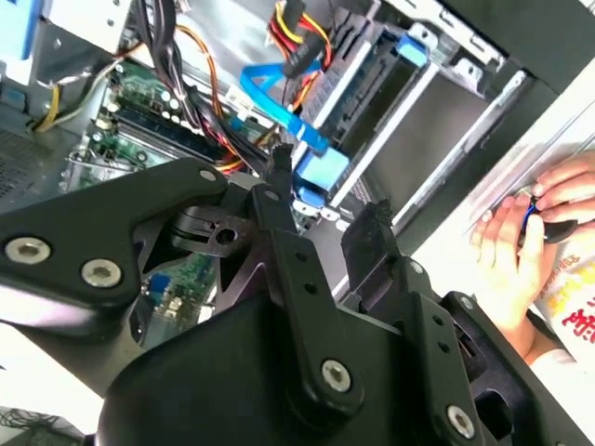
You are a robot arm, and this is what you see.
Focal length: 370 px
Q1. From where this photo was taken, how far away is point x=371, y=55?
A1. 20.9 cm.

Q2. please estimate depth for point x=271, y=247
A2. 8.8 cm.

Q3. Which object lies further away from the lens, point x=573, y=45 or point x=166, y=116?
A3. Point x=166, y=116.

